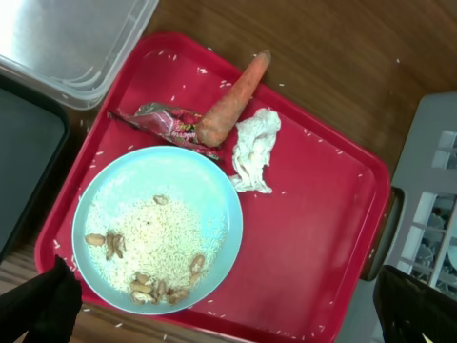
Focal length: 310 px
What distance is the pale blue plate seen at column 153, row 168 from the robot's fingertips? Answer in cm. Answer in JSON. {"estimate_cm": 26.1}
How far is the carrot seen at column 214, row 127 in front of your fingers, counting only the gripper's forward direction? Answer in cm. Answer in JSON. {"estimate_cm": 25.2}
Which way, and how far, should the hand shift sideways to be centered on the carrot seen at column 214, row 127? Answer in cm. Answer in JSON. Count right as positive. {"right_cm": -1.4}
